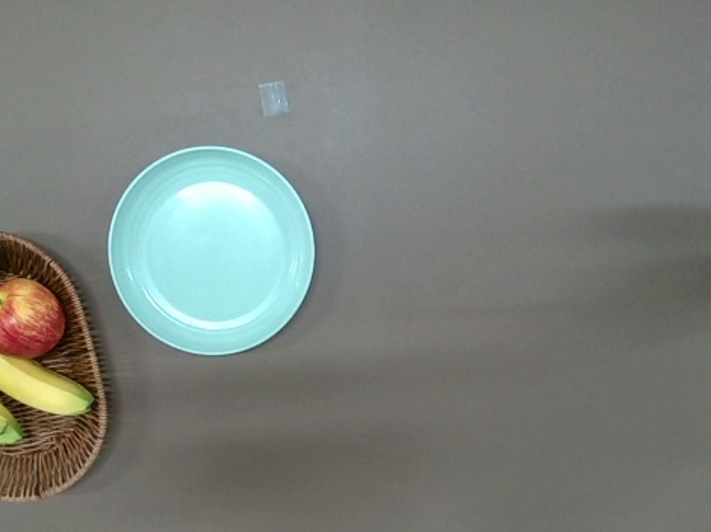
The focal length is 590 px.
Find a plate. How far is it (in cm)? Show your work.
Position in the image: (212, 241)
Opposite edges: (211, 147), (211, 354)
Size in pixels = 354 − 147 = 207 px
Real size ≈ 19.9 cm
Distance from the camera = focal length × real size ÷ size in pixels = 590 × 19.9 ÷ 207 = 56.7 cm
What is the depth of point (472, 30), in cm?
53.9
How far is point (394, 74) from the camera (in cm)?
54.8
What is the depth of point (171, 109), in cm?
56.3
